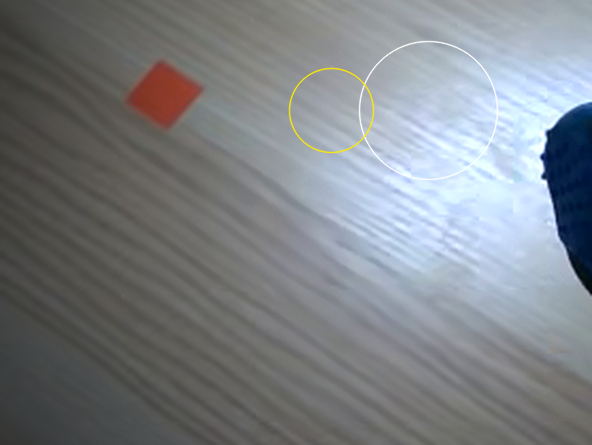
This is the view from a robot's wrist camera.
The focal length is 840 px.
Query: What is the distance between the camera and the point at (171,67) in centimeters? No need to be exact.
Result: 30 cm
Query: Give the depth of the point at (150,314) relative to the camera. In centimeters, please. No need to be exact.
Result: 28 cm
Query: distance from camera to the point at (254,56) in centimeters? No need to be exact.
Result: 30 cm
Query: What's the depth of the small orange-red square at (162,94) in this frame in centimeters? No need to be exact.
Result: 29 cm
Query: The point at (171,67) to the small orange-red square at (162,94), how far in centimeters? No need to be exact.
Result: 1 cm
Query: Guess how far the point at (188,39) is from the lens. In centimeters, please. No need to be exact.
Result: 30 cm
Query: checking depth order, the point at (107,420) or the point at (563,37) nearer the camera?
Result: The point at (107,420)
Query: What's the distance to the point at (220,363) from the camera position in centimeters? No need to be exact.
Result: 28 cm
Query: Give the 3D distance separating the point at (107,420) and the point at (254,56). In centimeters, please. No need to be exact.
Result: 13 cm
